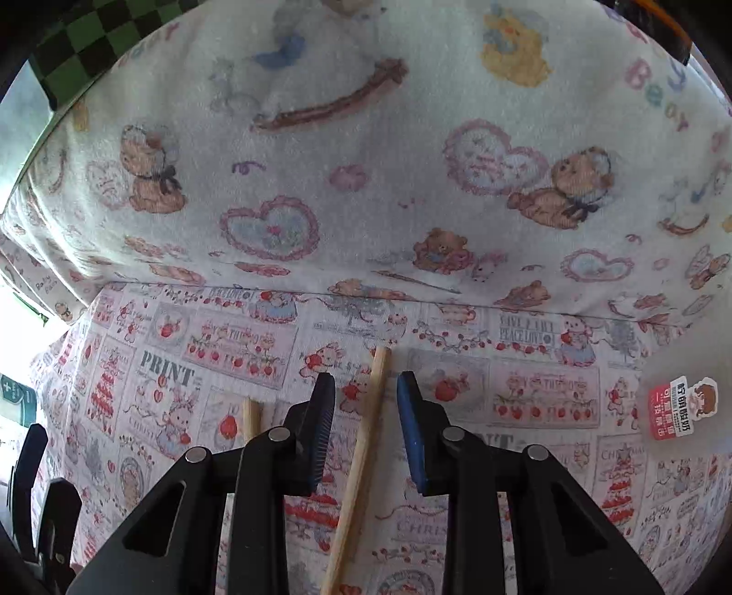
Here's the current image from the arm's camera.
distance camera pixel x=204, y=499
(in mm)
Answer: 51 mm
Depth check: is pixel x=327, y=91 in front of pixel x=171, y=432 from the camera's point of view? (yes/no)
Answer: yes
Out of pixel x=502, y=318 and pixel x=212, y=185, which one is the farther away?
Answer: pixel x=502, y=318
Between pixel x=323, y=391 and pixel x=296, y=290, which is further from where the shot was taken?
Answer: pixel x=296, y=290
How far off is pixel x=323, y=391 from pixel x=502, y=318? (in mm)
Answer: 100 mm
Based on this photo, what's the distance between pixel x=296, y=290 and pixel x=327, y=91? (in mm)
Answer: 113 mm
What is the true 3D distance from pixel x=171, y=432 to pixel x=212, y=185? (in mm)
Answer: 140 mm
